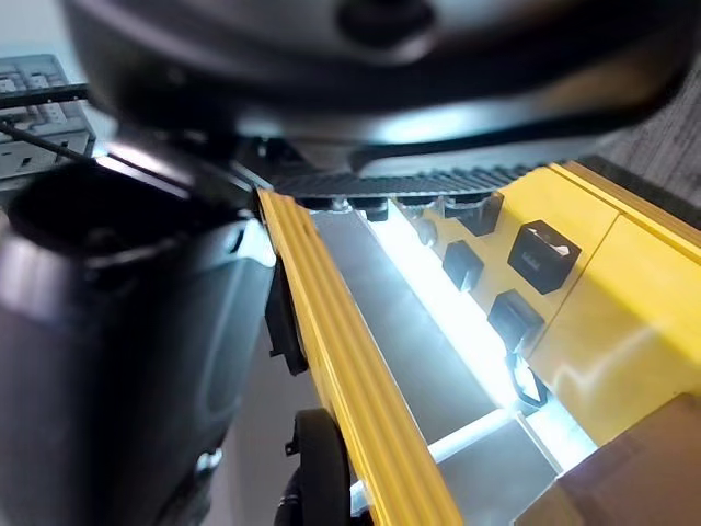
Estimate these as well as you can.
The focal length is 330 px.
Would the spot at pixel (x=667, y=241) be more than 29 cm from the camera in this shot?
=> yes
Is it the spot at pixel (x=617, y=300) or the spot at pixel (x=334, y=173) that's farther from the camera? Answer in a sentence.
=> Of the pair the spot at pixel (x=617, y=300) and the spot at pixel (x=334, y=173), the one farther out is the spot at pixel (x=617, y=300).
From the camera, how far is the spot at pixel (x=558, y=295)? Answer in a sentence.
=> The spot at pixel (x=558, y=295) is at a depth of 72.1 cm.
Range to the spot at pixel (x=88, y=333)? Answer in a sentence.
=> The camera sees the spot at pixel (x=88, y=333) at a depth of 4.8 cm.
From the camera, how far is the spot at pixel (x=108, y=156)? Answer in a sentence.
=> The z-distance from the camera to the spot at pixel (x=108, y=156) is 5.4 cm.
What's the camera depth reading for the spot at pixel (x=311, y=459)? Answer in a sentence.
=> The camera is separated from the spot at pixel (x=311, y=459) by 31.2 cm.
